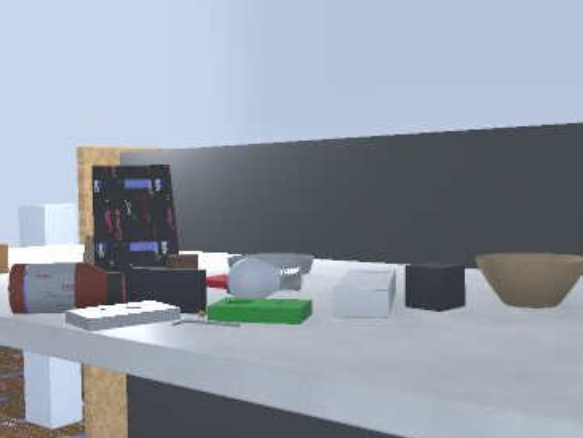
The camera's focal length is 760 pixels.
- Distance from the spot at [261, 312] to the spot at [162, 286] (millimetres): 124
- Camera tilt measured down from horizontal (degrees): 3
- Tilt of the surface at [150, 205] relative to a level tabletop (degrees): 67
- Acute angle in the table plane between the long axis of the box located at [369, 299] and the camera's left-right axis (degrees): 80
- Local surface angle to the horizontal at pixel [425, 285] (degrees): 90
